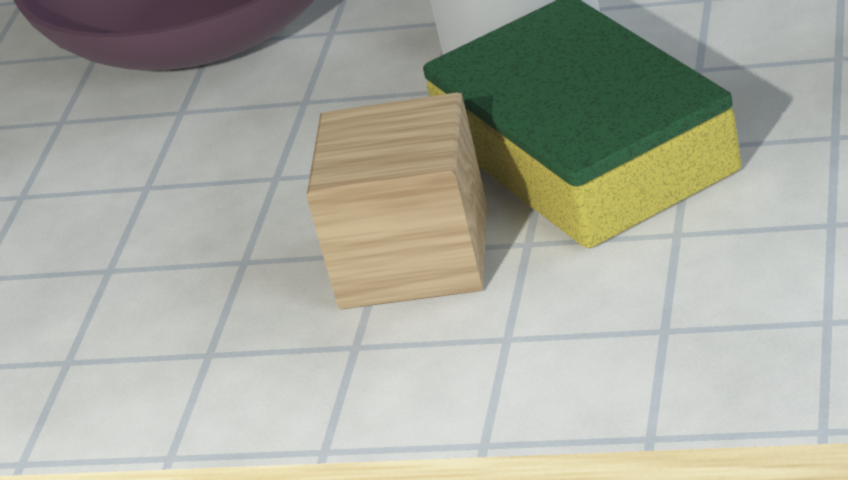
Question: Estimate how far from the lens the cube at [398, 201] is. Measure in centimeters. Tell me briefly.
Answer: That's 76.9 cm.

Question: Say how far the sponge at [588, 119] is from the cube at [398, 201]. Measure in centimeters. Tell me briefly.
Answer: About 8.2 cm, straight-line.

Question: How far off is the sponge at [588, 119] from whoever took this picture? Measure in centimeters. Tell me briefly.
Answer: It's about 80.4 cm away.

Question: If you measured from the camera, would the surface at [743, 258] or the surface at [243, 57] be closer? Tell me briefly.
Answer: The closer one is the surface at [743, 258].

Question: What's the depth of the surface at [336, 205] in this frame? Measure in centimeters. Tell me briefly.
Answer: Roughly 77.1 cm from the viewpoint.

